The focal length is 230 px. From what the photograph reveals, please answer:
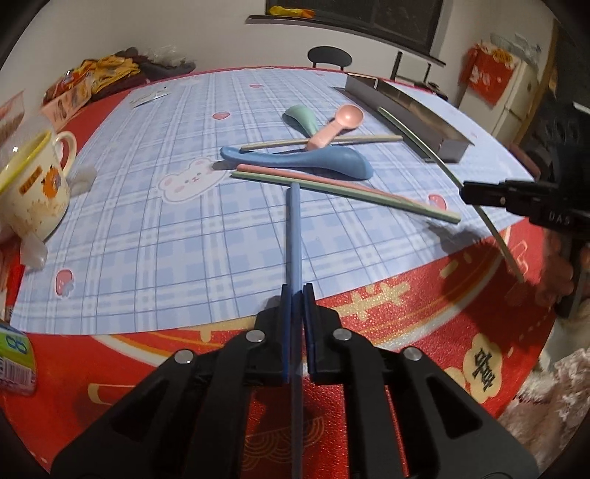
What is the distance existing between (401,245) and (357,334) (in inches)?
4.31

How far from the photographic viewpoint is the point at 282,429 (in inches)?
3.32

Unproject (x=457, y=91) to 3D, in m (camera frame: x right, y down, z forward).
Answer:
(1.560, -1.401, 1.420)

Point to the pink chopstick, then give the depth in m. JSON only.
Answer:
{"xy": [332, 181], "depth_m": 0.190}

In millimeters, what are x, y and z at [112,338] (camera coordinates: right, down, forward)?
(-113, 64, 96)

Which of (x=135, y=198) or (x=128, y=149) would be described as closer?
(x=135, y=198)

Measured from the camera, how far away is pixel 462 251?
16.9cm

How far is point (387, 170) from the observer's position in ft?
0.739

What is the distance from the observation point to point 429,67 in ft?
3.931

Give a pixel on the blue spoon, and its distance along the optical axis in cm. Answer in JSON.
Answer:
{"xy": [313, 162], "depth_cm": 19.9}

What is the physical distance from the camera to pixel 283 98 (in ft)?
1.073

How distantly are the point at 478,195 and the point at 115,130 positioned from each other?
0.468m

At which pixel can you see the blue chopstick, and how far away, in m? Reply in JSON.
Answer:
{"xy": [294, 236], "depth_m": 0.154}

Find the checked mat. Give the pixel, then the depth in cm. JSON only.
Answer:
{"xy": [148, 221], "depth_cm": 15.2}

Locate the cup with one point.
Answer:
(33, 184)

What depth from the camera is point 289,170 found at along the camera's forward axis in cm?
20.4

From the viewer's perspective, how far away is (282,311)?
0.097 metres

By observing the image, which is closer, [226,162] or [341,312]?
[341,312]

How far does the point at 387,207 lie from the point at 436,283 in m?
0.079

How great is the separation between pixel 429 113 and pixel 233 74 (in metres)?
0.438

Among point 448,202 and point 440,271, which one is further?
point 448,202

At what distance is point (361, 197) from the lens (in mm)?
190
